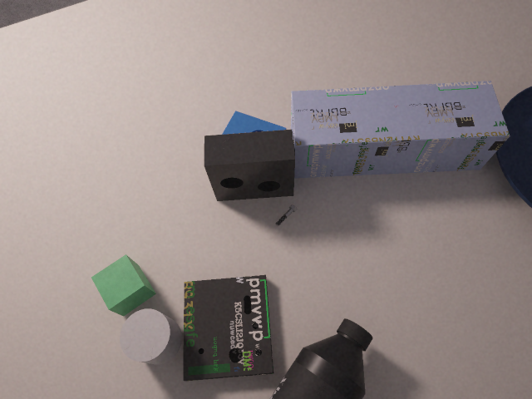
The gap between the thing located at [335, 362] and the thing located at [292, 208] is 12 cm.
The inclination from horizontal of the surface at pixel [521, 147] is 0°.
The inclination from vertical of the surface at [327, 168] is 0°.
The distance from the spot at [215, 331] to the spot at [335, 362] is 12 cm.
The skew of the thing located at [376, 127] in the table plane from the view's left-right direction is 2°.
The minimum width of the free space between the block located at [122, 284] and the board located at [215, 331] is 3 cm.
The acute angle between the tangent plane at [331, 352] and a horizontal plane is 40°.
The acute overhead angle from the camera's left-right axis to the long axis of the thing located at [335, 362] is 54°.
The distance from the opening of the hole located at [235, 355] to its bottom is 1 cm.
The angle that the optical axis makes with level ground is 65°.
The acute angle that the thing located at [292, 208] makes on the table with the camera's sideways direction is 47°.
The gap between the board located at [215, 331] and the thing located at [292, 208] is 6 cm.
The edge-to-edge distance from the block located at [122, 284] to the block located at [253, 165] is 11 cm.
